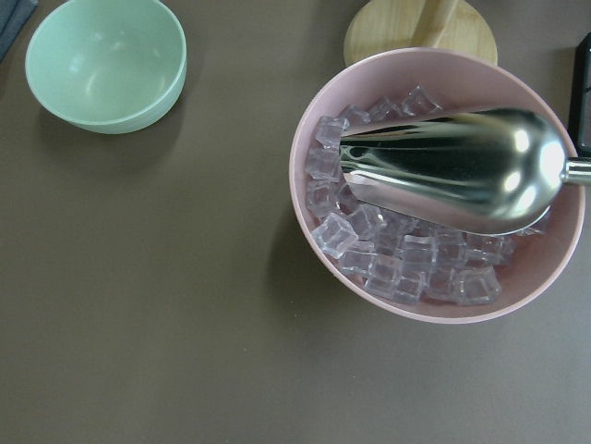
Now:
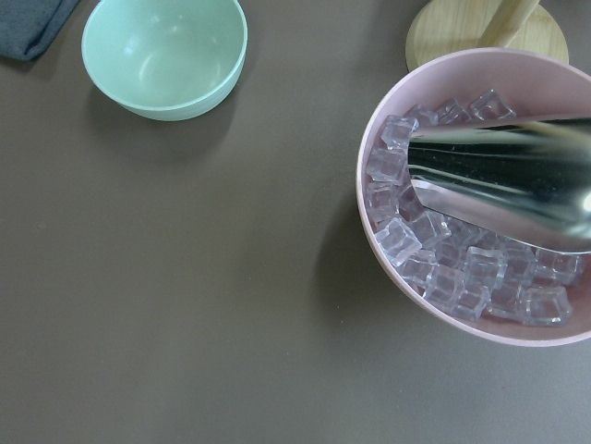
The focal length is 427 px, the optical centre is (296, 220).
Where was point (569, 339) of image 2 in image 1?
[493, 314]
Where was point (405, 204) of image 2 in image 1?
[345, 200]
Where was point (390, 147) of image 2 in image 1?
[326, 146]
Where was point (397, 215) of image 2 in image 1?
[337, 210]
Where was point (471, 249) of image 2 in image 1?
[406, 237]
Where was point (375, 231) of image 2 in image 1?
[315, 226]
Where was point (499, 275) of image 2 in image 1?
[433, 260]
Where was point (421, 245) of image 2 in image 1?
[358, 237]
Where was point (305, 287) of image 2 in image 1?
[258, 285]
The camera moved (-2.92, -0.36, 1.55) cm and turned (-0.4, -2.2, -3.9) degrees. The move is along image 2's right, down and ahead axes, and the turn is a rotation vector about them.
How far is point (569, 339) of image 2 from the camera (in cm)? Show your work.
Match in image 1: (493, 314)
Lens distortion: small
Without the rotation = (493, 314) rotated by (0.4, 2.2, 3.9) degrees = (506, 327)
Disparity in x = 506 - 569 = -63 px
Pixels from centre = 506 - 296 = 210 px
Depth = (focal length * move right - pixels from centre * move ahead) / disparity = (427 * (-2.92) - 210 * 1.55) / (-63) = (-1246.84 - 325.5) / (-63) = -1572.34 / (-63) = 25.0 cm
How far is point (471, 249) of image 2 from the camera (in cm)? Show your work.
Match in image 1: (406, 237)
Lens distortion: small
Without the rotation = (406, 237) rotated by (0.4, 2.2, 3.9) degrees = (422, 242)
Disparity in x = 422 - 471 = -49 px
Pixels from centre = 422 - 296 = 126 px
Depth = (focal length * move right - pixels from centre * move ahead) / disparity = (427 * (-2.92) - 126 * 1.55) / (-49) = (-1246.84 - 195.3) / (-49) = -1442.14 / (-49) = 29.4 cm
